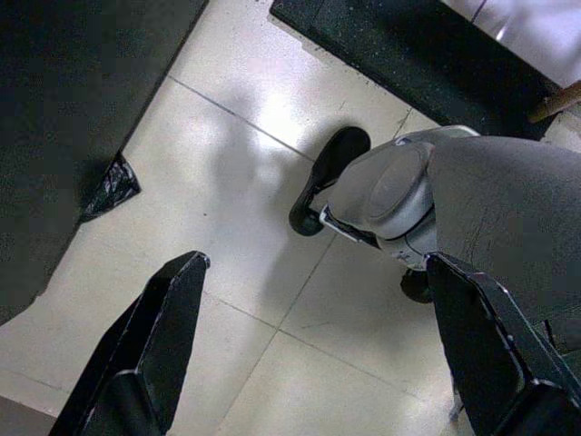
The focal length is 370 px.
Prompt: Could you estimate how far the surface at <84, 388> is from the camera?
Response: 0.064 m

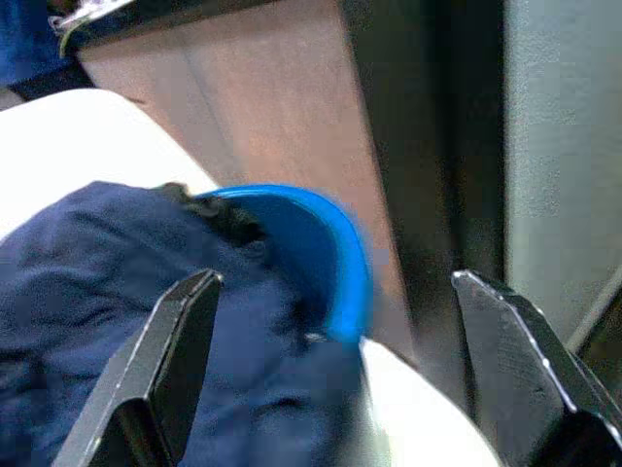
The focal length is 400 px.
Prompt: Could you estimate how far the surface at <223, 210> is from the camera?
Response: 0.364 m

